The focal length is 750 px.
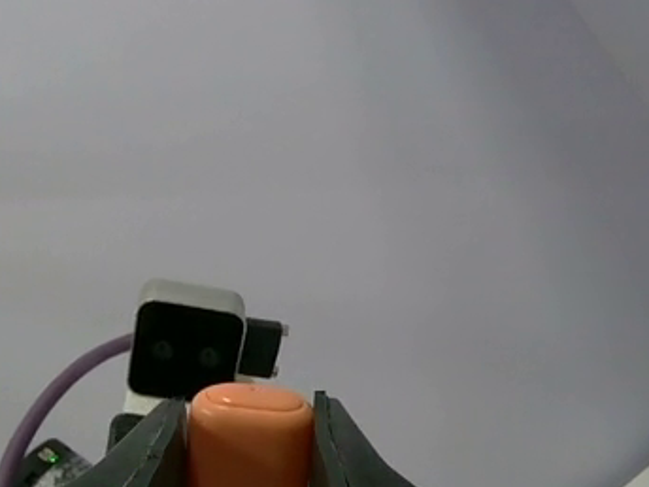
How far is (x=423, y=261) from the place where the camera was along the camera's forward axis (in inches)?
30.12

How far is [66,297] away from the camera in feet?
2.28

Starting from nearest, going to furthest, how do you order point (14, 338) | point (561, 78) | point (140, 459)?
point (140, 459)
point (14, 338)
point (561, 78)

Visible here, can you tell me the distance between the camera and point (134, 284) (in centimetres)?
70.9

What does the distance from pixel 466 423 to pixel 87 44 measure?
530mm

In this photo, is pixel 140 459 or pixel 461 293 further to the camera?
pixel 461 293

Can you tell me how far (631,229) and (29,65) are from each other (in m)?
0.63

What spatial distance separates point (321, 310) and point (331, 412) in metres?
0.61

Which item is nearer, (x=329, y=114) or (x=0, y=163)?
(x=0, y=163)

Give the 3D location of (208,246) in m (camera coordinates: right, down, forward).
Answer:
(-0.113, 0.004, 0.726)

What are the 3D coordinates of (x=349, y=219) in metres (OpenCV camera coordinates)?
(0.025, -0.022, 0.755)

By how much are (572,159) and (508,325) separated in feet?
0.61

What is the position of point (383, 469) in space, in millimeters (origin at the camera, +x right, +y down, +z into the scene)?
(8, 32, 103)

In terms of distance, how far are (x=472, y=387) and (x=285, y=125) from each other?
1.066ft

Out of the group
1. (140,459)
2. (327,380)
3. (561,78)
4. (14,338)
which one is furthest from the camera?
(561,78)

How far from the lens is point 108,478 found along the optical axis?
96mm

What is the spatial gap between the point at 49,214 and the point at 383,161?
33.1 cm

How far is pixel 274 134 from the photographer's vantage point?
0.75 metres

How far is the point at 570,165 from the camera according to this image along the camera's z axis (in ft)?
2.64

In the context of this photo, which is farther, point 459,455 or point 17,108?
point 459,455

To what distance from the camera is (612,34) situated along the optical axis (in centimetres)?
79.9

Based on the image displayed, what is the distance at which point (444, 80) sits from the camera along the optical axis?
78.7 cm

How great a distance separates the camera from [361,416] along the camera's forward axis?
73.8 centimetres
